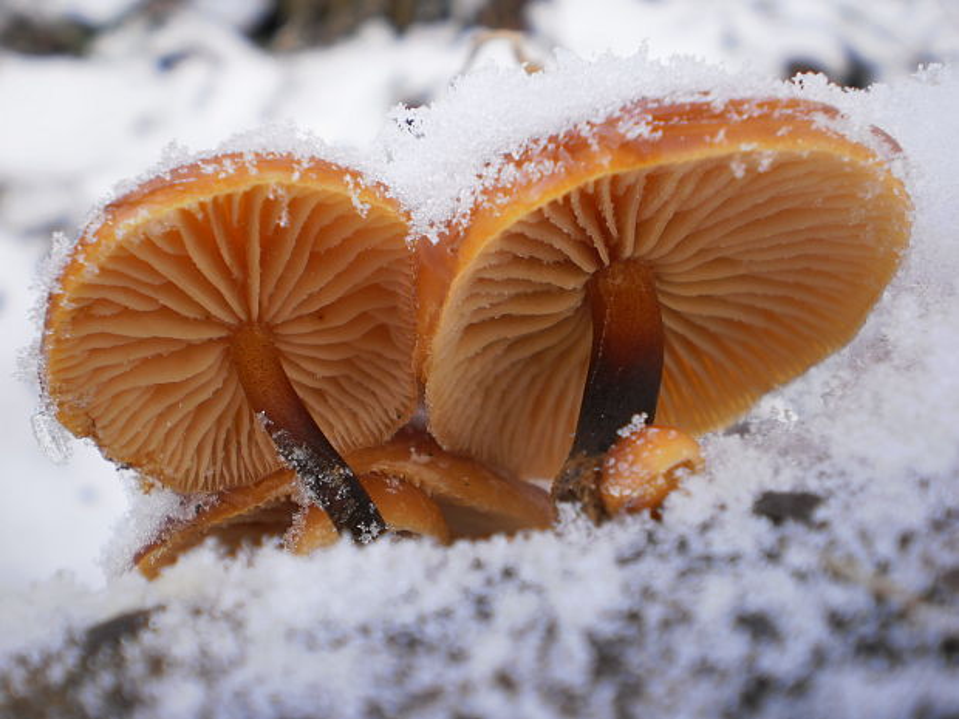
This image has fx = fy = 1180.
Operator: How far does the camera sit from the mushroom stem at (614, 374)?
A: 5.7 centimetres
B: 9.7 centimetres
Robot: B
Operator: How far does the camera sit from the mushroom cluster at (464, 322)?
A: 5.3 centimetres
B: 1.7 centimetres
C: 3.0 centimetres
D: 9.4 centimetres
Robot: D
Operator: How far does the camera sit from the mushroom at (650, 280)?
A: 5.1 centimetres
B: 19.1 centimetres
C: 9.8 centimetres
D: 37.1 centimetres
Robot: C
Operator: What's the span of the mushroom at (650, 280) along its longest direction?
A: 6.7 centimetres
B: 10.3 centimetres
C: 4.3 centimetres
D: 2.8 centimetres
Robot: C
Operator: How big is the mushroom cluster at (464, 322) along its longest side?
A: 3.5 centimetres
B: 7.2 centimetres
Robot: B
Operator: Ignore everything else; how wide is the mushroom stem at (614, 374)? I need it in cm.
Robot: 0.6 centimetres.
